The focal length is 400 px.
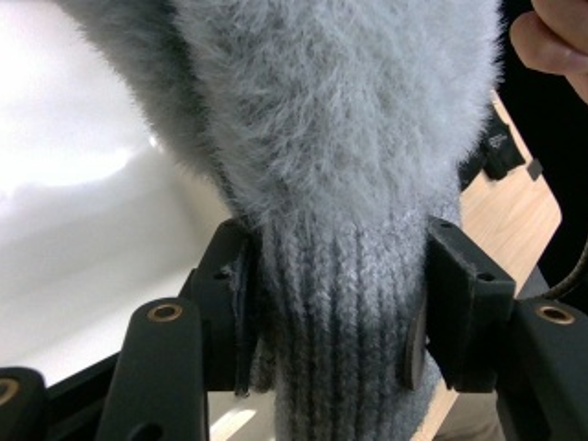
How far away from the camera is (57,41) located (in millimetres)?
232

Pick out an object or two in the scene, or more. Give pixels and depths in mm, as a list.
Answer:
- white bin [30, 210]: 199 mm
- grey fuzzy sock [342, 184]: 74 mm

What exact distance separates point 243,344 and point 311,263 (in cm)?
2.1

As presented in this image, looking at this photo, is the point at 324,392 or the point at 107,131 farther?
the point at 107,131

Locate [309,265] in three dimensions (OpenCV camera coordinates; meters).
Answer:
(0.003, 0.009, 0.077)

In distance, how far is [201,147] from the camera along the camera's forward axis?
0.280 ft

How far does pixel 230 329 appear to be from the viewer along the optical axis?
74 millimetres

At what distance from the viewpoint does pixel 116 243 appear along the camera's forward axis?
0.714ft

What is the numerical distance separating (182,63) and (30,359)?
0.569 ft

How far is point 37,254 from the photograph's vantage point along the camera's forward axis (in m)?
0.196

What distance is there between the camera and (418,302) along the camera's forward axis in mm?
84

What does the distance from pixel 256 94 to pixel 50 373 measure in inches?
7.23

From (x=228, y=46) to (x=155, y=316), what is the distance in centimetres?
4.6

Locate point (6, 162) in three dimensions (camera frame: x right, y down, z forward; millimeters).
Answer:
(-143, -29, 199)

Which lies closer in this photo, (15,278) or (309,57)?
(309,57)

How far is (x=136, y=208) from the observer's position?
9.01 inches

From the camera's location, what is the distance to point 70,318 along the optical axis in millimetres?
197

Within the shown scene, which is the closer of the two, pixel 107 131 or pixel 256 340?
pixel 256 340
